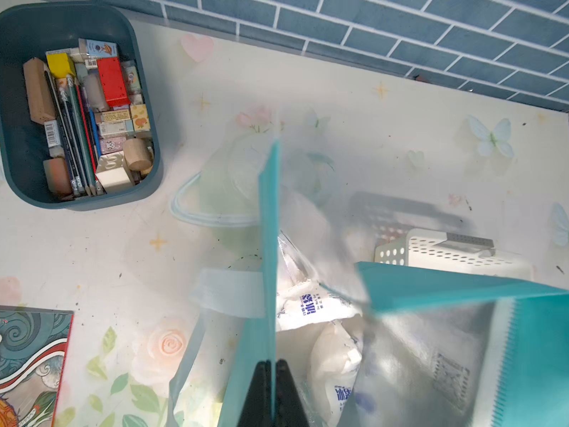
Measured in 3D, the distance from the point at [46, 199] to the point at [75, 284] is 106mm.
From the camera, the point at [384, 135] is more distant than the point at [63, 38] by 131mm.
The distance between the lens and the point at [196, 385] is 303mm.
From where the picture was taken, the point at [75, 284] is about 293mm away.
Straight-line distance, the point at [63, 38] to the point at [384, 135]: 510mm.
